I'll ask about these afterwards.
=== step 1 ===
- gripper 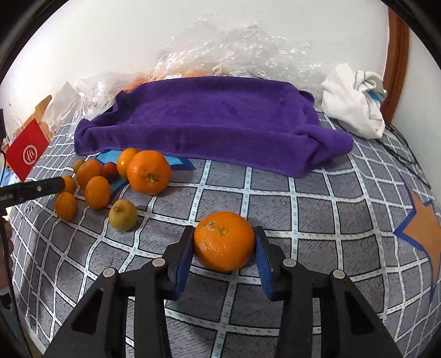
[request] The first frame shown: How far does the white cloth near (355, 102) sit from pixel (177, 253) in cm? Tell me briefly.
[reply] Pixel (177, 253) and the white cloth near (355, 102) are 29.9 centimetres apart.
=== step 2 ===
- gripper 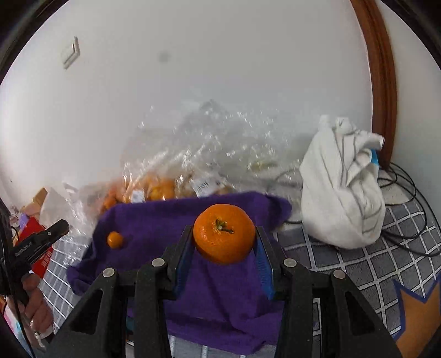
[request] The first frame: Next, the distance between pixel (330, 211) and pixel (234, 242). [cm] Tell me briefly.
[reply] From pixel (330, 211) to pixel (234, 242) it is 9.7 centimetres.
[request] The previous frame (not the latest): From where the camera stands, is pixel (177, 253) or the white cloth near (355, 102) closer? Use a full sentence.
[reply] The nearer to the camera, of pixel (177, 253) and the white cloth near (355, 102), is pixel (177, 253).
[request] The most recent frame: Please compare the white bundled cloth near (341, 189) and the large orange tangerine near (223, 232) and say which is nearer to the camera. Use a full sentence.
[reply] Comparing how far the white bundled cloth near (341, 189) and the large orange tangerine near (223, 232) are from the camera, the nearer is the large orange tangerine.
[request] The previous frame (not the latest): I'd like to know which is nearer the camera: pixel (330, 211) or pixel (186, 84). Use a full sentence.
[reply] Of pixel (330, 211) and pixel (186, 84), the lower depth value goes to pixel (330, 211).
